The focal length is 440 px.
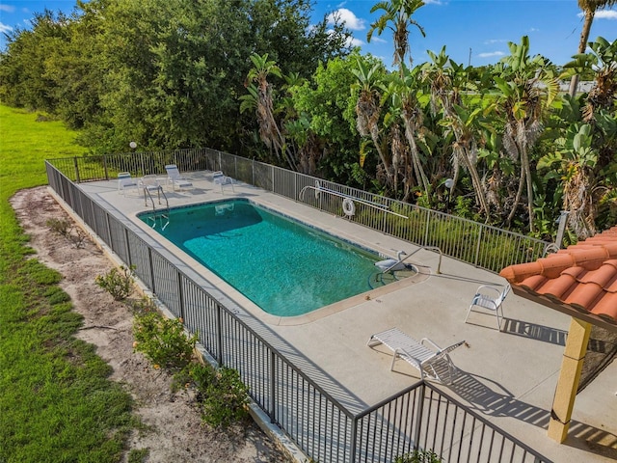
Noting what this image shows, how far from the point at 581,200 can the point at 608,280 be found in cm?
727

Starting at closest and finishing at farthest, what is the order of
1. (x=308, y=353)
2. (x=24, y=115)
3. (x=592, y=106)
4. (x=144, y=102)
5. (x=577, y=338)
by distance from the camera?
(x=577, y=338) < (x=308, y=353) < (x=592, y=106) < (x=144, y=102) < (x=24, y=115)

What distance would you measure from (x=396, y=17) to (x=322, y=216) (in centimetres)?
656

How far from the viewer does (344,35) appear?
23984mm

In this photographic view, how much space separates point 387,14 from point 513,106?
4794 mm

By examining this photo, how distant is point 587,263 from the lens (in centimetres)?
427

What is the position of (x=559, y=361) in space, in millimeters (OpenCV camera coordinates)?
(4152, 2144, 7242)

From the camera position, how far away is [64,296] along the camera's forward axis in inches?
360

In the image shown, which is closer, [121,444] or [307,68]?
[121,444]

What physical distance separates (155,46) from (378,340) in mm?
17469

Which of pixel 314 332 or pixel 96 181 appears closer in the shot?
pixel 314 332

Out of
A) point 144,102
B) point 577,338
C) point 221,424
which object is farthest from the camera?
point 144,102

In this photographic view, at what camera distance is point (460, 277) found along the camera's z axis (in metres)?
10.5

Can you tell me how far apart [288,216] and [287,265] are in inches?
146

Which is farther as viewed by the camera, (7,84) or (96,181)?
(7,84)

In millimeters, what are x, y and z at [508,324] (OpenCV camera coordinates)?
(3803, 1769, 8328)

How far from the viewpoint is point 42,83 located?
36.7 meters

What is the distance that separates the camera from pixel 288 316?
9047 millimetres

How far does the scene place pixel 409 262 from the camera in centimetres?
1134

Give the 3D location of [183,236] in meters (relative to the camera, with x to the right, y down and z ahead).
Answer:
(-4.16, 0.18, 14.61)

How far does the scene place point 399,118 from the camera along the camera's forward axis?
1454 cm

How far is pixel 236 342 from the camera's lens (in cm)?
685

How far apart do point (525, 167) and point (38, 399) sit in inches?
446
